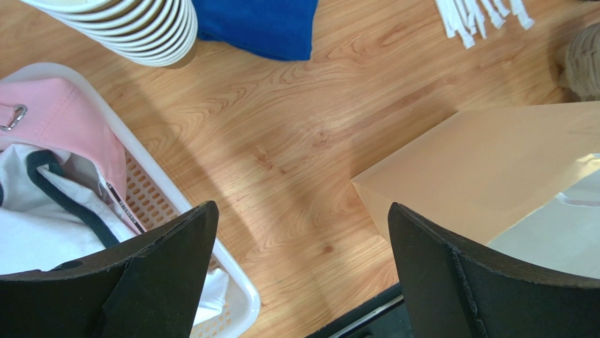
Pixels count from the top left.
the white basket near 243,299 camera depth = 14.3 in
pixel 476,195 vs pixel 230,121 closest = Pixel 476,195
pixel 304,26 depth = 15.3 in
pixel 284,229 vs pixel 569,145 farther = Pixel 284,229
